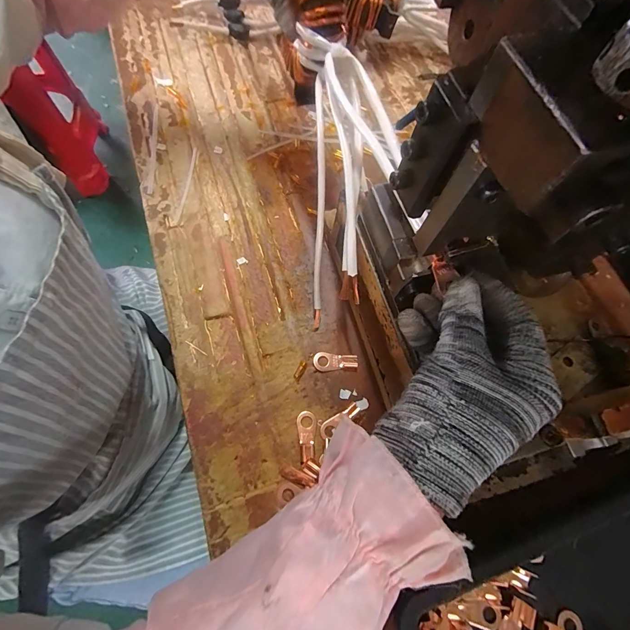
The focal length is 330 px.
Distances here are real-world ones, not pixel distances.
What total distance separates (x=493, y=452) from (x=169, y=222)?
354 millimetres

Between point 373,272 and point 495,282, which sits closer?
point 495,282

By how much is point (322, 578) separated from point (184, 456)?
1.131 feet

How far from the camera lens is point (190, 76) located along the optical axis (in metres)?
0.434

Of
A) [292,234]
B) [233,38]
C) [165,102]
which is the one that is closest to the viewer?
[292,234]

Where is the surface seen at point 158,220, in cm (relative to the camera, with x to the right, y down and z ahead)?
(-17.1, -10.4, 35.0)

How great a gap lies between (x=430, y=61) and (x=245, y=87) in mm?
280

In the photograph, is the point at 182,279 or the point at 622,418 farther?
the point at 182,279

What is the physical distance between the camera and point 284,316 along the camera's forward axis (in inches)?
12.91

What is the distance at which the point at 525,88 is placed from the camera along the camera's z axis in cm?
10.7

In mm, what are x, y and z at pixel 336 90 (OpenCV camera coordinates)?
(17, -182, 262)

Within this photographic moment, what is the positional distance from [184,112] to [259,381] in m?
0.358

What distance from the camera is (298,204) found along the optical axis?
37.8cm

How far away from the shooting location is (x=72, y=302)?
208 millimetres

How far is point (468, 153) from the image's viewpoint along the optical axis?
0.138m

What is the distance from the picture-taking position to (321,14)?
258 mm

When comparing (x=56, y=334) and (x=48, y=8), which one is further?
(x=48, y=8)

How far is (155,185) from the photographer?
0.366 meters

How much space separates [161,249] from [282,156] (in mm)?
185

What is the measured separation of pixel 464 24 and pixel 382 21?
13.49 inches

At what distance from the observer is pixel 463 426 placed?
0.145 metres

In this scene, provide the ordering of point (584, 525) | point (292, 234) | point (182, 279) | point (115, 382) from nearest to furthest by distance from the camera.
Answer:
point (584, 525) < point (115, 382) < point (182, 279) < point (292, 234)

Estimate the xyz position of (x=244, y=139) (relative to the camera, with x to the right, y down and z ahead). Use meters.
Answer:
(-0.089, -0.222, 0.406)
